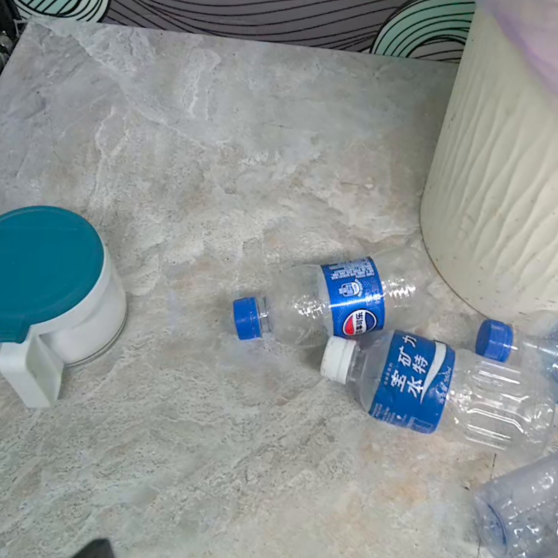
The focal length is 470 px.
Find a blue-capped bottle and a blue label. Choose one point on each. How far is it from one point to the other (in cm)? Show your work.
Blue-capped bottle: pixel (354, 298), depth ≈ 35.1 cm
Blue label: pixel (415, 379), depth ≈ 31.9 cm
Offset across the image ≈ 6.5 cm
Depth offset = 35.1 - 31.9 = 3.2 cm
Total distance = √(offset across the image² + depth offset²) = √(6.5² + 3.2²) = 7.2 cm
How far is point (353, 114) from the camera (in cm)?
53.4
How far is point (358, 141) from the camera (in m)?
0.51
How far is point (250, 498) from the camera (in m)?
0.33
